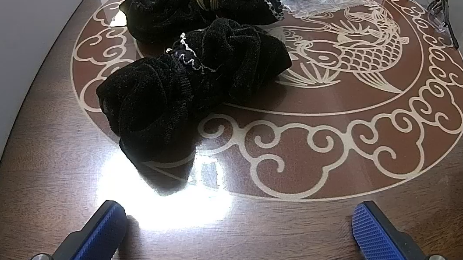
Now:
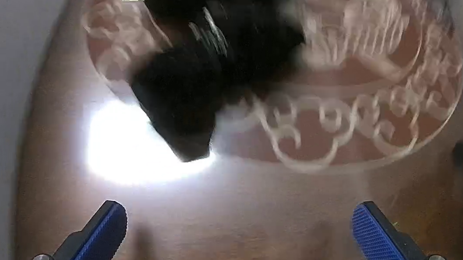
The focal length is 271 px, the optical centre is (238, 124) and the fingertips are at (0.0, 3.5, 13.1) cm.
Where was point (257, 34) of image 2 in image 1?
[229, 49]
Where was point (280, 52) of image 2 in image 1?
[260, 72]
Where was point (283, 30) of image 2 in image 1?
[261, 47]
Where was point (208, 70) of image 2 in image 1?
[174, 83]
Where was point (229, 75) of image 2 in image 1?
[201, 93]
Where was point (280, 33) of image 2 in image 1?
[258, 50]
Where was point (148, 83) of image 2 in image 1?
[111, 99]
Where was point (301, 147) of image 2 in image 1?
[285, 176]
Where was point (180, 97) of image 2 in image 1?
[144, 115]
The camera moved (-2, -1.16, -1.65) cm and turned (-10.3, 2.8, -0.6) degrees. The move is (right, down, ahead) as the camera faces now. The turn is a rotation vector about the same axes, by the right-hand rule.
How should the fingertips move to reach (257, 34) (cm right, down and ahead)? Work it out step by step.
In image 1: (229, 49)
Lens distortion: small
Without the rotation = (229, 49) rotated by (10.3, -2.8, 0.6) degrees = (216, -7)
Disparity in x = 216 - 257 = -41 px
Pixels from centre = 216 - 238 = -22 px
Depth = (focal length * move right - pixels from centre * move ahead) / disparity = (271 * (-2) - (-22) * (-1.65)) / (-41) = (-542 - 36.3) / (-41) = -578.3 / (-41) = 14.1 cm
Right of the camera ~ 1.0 cm
Down from the camera ~ -4.9 cm
Offset = (right, down, depth) - fingertips = (1.0, -4.9, 14.1) - (0.0, 3.5, 13.1) = (1.0, -8.4, 1.0) cm
If I closed now, would that point be between the fingertips? no
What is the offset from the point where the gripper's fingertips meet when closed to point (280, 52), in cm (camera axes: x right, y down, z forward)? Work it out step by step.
In image 1: (260, 72)
Lens distortion: small
Without the rotation = (260, 72) rotated by (10.3, -2.8, 0.6) degrees = (248, 20)
Disparity in x = 248 - 280 = -32 px
Pixels from centre = 248 - 238 = 10 px
Depth = (focal length * move right - pixels from centre * move ahead) / disparity = (271 * (-2) - 10 * (-1.65)) / (-32) = (-542 - (-16.5)) / (-32) = -525.5 / (-32) = 16.4 cm
Right of the camera ~ 2.7 cm
Down from the camera ~ -4.5 cm
Offset = (right, down, depth) - fingertips = (2.7, -4.5, 16.4) - (0.0, 3.5, 13.1) = (2.7, -8.0, 3.3) cm
If I closed now, would that point be between the fingertips? no
